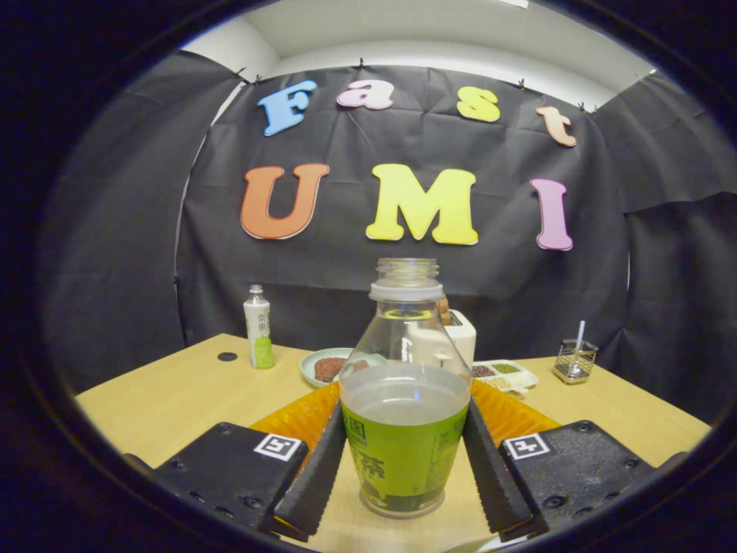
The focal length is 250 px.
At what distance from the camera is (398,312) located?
10.4cm

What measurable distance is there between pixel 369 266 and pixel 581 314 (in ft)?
2.545

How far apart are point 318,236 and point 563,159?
992 millimetres

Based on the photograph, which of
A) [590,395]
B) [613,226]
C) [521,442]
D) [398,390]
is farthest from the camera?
[613,226]

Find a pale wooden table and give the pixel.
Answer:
[163,399]

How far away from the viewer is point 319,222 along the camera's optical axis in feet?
2.438

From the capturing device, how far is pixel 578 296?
24.91 inches

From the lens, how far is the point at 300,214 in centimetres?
75.0

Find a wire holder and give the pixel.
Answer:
(575, 361)

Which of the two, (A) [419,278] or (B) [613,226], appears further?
(B) [613,226]

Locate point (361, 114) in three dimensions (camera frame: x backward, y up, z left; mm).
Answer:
(-742, 704, 58)

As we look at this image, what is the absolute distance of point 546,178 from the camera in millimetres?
654

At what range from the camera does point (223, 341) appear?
0.651m

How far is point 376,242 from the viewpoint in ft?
2.386

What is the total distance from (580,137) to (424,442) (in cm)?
132.8

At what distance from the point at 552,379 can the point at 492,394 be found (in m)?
0.528

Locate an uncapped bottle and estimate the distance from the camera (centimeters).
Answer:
(404, 392), 8.7 centimeters

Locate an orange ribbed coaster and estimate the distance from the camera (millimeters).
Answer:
(297, 418), 92 millimeters

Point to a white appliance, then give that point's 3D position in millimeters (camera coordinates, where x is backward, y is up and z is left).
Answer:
[458, 334], at (-383, -112, -148)

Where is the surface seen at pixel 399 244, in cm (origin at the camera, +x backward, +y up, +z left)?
(-72.2, 10.8, -9.0)

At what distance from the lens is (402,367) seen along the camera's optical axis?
93 mm

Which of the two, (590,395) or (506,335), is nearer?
(590,395)
